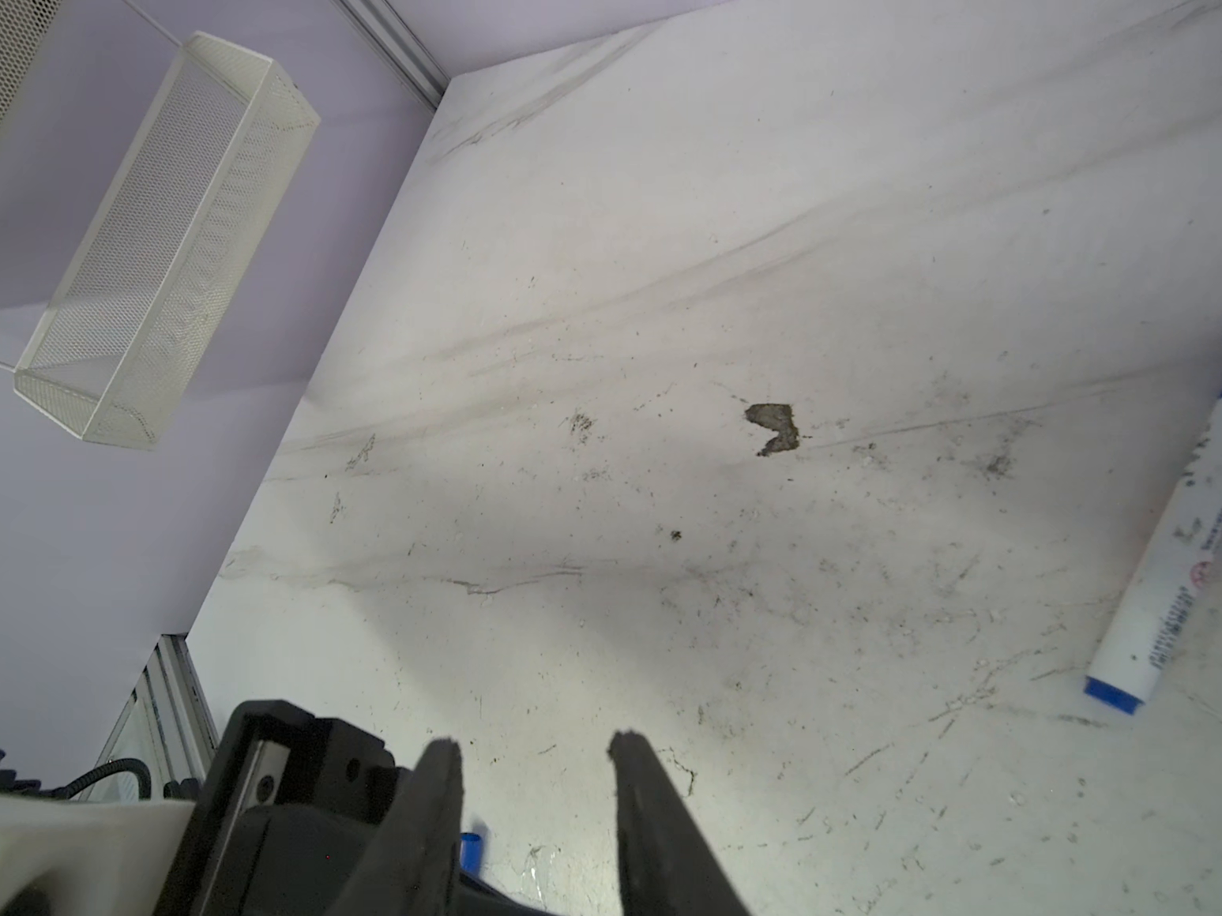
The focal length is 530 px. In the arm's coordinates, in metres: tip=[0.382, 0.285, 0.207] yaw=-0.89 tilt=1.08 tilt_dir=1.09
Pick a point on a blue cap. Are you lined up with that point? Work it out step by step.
Blue cap: at (1096, 688)
Where the gripper would land if lowered straight down: (785, 752)
Error right in the picture ≈ 0.102 m
Error up in the picture ≈ 0.016 m
Picture right, in the arm's axes = (cos(yaw), sin(yaw)) = (cos(-0.89), sin(-0.89)) = (0.629, -0.777)
Picture up, in the arm's axes = (-sin(yaw), cos(yaw)) = (0.777, 0.629)
Move = error right × picture right + error up × picture up = 0.102 × (0.629, -0.777) + 0.016 × (0.777, 0.629) = (0.077, -0.069) m
Target = tip + move = (0.382, 0.285) + (0.077, -0.069) = (0.459, 0.216) m
Distance to move = √(0.077² + (-0.069)²) = 0.103 m
Lined up (within 0.02 m)? 0.103 ≥ 0.02, so no
